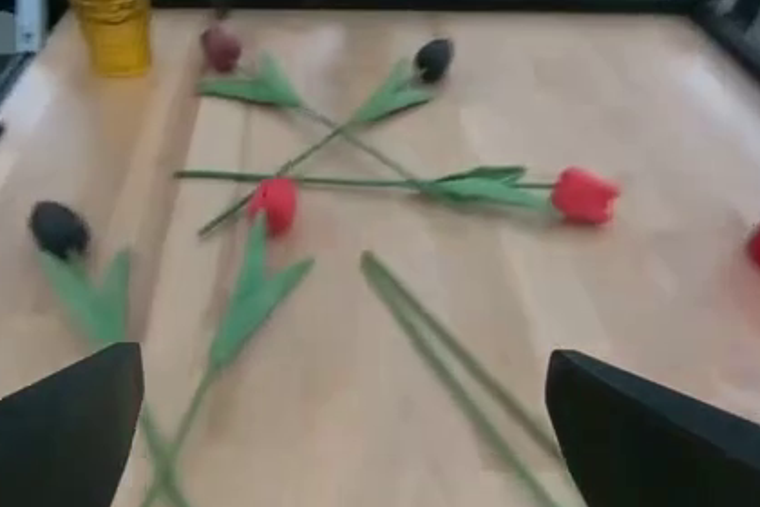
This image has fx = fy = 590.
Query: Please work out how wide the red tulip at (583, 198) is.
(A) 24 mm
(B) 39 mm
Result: B
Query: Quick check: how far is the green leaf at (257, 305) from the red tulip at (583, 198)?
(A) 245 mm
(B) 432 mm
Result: A
